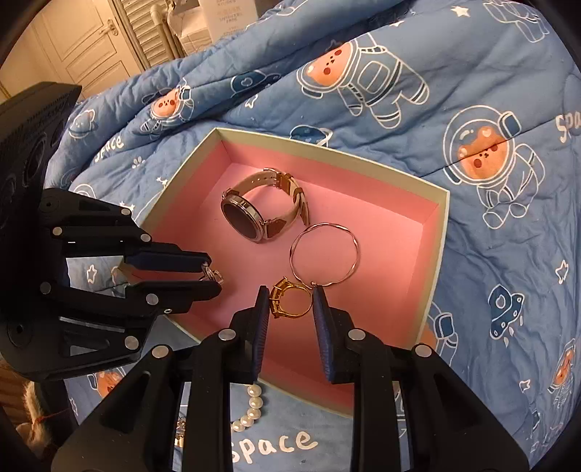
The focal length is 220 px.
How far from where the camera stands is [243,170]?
0.690ft

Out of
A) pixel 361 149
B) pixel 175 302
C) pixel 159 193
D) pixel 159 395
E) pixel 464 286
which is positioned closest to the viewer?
pixel 159 395

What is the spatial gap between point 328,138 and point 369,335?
0.587 feet

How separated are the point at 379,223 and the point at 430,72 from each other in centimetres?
12.7

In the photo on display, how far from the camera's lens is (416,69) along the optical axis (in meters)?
0.105

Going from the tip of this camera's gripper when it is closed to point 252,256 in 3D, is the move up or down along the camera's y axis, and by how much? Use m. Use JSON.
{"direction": "up", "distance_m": 0.019}

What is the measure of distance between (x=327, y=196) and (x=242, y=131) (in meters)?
0.090

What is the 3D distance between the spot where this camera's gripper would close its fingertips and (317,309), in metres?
0.026

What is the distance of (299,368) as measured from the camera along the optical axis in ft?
0.439

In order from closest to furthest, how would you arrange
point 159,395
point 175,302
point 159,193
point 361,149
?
point 159,395
point 175,302
point 361,149
point 159,193

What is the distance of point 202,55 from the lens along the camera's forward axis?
204 millimetres

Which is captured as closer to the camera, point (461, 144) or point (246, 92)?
point (461, 144)

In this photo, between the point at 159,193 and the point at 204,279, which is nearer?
the point at 204,279

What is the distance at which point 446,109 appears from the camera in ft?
0.386

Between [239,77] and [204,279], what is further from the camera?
[239,77]

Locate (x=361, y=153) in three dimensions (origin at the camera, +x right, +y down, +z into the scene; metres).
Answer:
(0.065, -0.073, 0.186)

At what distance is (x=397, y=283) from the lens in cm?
14.9

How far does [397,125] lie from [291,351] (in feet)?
0.617

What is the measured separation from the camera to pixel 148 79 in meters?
0.199

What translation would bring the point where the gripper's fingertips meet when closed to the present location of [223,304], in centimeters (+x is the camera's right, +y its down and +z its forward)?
(-5.2, 1.7, 3.0)

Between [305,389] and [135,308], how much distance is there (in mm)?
99

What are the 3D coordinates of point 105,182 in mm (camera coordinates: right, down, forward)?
(-247, -70, 218)

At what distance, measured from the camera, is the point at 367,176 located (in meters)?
0.151

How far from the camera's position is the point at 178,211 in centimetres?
17.5

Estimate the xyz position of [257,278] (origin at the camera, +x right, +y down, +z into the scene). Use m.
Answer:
(-0.024, 0.033, 0.165)

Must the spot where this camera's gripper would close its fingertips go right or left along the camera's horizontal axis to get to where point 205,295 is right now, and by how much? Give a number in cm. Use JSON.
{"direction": "left", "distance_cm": 5.3}

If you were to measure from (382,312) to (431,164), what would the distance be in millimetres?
124
